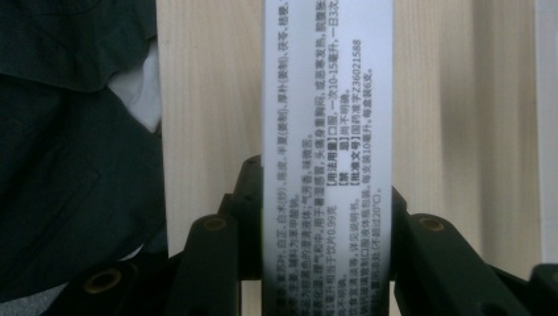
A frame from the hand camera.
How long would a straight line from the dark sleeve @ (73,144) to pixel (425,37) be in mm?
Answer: 265 millimetres
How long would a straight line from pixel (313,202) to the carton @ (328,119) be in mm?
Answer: 20 millimetres
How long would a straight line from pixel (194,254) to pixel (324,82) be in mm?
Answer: 48 millimetres
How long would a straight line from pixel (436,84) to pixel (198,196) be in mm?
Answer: 151 millimetres
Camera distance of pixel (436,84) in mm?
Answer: 164 millimetres
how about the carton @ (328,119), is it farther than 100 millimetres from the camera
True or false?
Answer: False
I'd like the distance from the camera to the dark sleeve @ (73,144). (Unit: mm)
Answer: 230 millimetres
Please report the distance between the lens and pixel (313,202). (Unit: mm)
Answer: 68 millimetres
